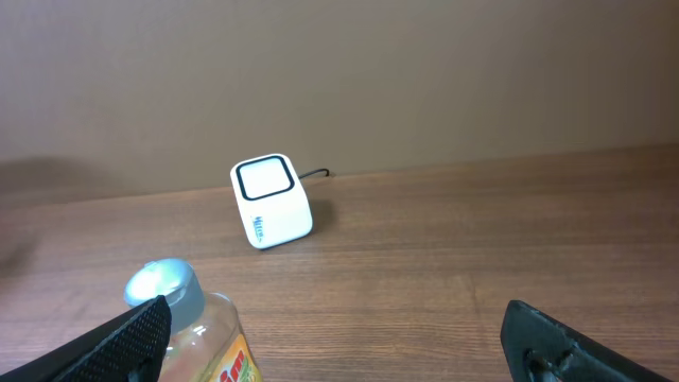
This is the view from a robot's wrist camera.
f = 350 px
Which half of the photo should I crop off to remove the silver cap at (x=166, y=277), right or left?

Left

If y grows downward from the top of the photo, does the bottle at (x=208, y=356) have a bigger y than the silver cap at (x=166, y=277)?

Yes

